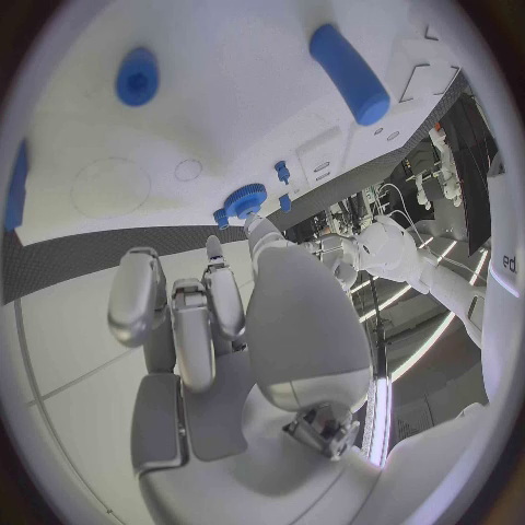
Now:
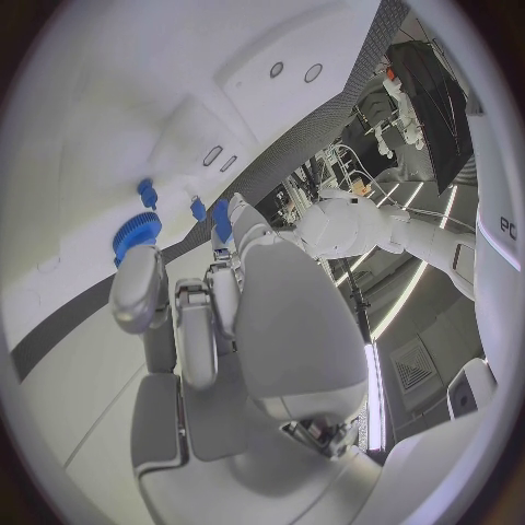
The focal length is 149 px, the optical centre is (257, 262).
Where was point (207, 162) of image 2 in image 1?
[316, 169]
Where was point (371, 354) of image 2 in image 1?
[384, 389]
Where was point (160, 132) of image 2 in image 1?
[318, 136]
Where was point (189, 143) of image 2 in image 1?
[320, 152]
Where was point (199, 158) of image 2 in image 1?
[316, 163]
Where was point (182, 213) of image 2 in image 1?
[274, 199]
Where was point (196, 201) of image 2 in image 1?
[284, 195]
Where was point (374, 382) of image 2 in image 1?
[383, 416]
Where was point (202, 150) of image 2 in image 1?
[321, 159]
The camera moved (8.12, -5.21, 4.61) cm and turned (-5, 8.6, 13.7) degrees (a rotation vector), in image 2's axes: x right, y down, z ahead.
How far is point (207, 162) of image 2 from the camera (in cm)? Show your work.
Match in image 1: (316, 169)
Lens distortion: too large to triangulate
Depth by eye ≈ 14.1 cm
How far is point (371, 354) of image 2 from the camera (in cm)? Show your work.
Match in image 1: (384, 389)
Lens distortion: too large to triangulate
Depth by eye ≈ 48.3 cm
